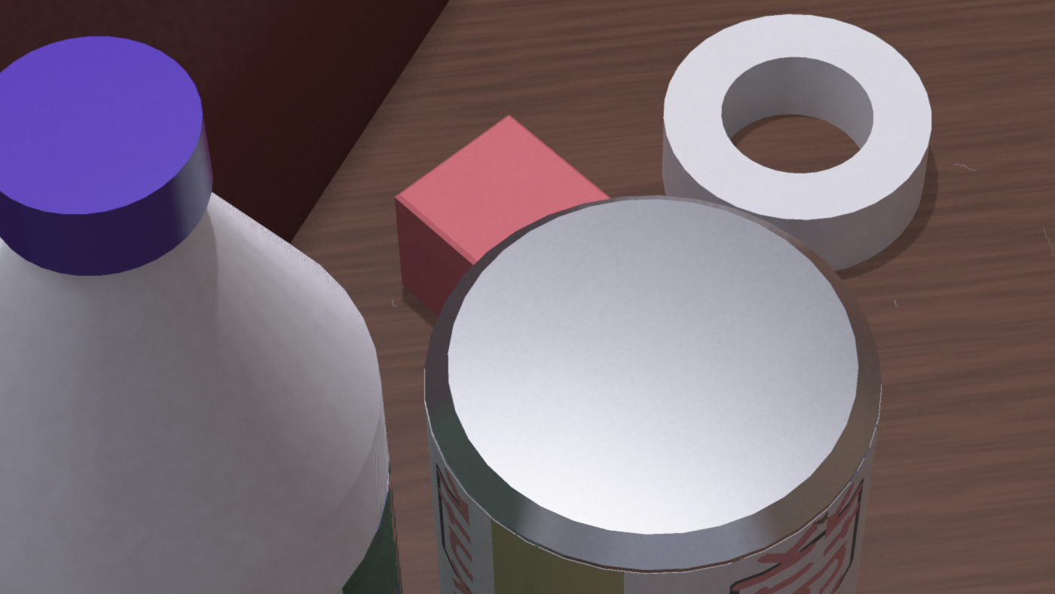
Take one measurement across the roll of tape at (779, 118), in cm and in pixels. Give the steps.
Real size: about 5.8 cm
Opposite edges: (675, 72), (923, 183)
Apparent size = sqrt((923 - 675)^2 + (183 - 72)^2) = 272 px
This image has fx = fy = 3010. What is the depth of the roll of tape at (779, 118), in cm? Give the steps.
Depth = focal length * real size / apparent size = 3010 * 5.8 / 272 = 64.2 cm
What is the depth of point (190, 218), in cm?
39.3
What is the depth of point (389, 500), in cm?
45.8
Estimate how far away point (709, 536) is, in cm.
46.5
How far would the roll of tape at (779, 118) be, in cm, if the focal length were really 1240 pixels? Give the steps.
Depth = focal length * real size / apparent size = 1240 * 5.8 / 272 = 26.4 cm
